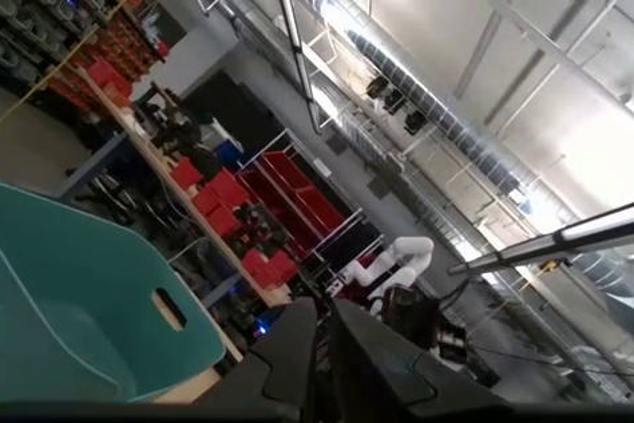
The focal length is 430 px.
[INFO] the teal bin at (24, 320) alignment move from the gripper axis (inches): 6.7 left / 3.0 down
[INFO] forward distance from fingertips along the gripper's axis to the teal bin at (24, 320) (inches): 5.1
